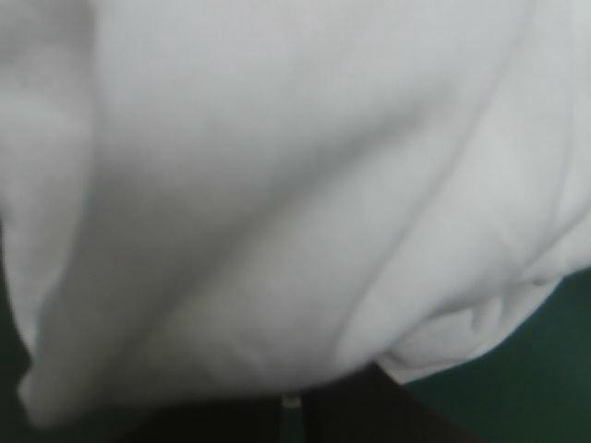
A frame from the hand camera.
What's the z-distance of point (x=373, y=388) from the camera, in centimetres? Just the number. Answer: 7.3
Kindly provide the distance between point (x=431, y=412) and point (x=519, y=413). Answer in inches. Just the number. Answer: 3.6
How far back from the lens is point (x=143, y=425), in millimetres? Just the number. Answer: 62
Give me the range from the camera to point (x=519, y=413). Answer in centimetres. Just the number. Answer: 13.6
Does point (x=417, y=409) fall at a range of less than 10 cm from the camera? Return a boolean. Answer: true
